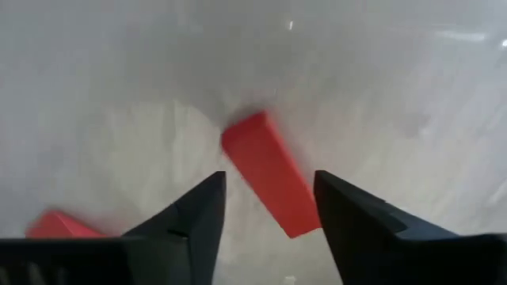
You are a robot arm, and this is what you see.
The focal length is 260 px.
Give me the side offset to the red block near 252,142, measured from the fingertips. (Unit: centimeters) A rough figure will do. 1 centimeter left or so.
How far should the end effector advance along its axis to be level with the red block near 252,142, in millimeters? Around 26 millimeters to go.
